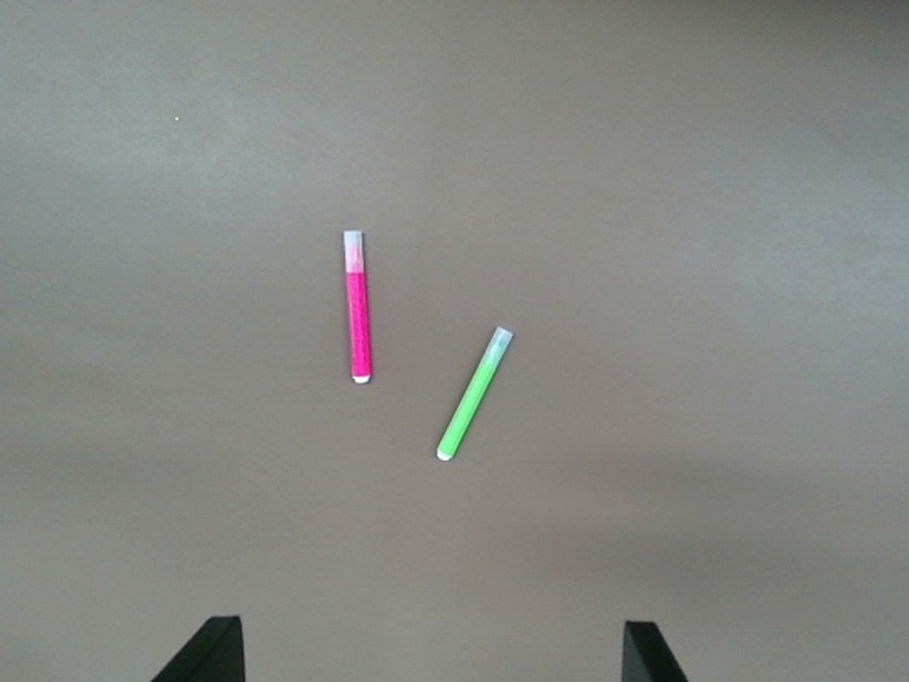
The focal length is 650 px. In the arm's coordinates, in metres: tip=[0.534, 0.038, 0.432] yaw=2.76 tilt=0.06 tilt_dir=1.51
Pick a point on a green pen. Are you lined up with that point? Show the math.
Green pen: pixel (484, 374)
Going straight down, the gripper lands at: (457, 386)
Offset right in the image ~ 0.025 m
Offset up in the image ~ 0.011 m
Image right, in the arm's axes = (cos(yaw), sin(yaw)) = (cos(2.76), sin(2.76)) = (-0.928, 0.372)
Image up, in the arm's axes = (-sin(yaw), cos(yaw)) = (-0.372, -0.928)
Move = offset right * image right + offset up * image up = 0.025 * (-0.928, 0.372) + 0.011 * (-0.372, -0.928) = (-0.027, -0.001) m
Goal = tip + move = (0.534, 0.038) + (-0.027, -0.001) = (0.507, 0.037) m
Length of the move = sqrt((-0.027)**2 + (-0.001)**2) = 0.027 m
Lined up (within 0.02 m)? 0.027 >= 0.02, so no
